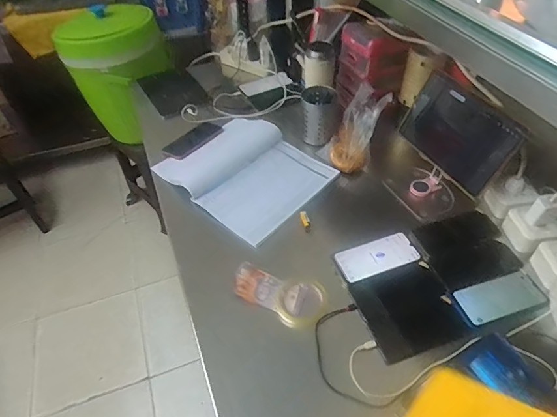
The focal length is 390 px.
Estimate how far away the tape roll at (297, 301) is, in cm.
75.0
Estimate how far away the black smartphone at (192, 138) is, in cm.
101.9
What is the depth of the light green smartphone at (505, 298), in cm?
70.5
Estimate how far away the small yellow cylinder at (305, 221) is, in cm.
84.9
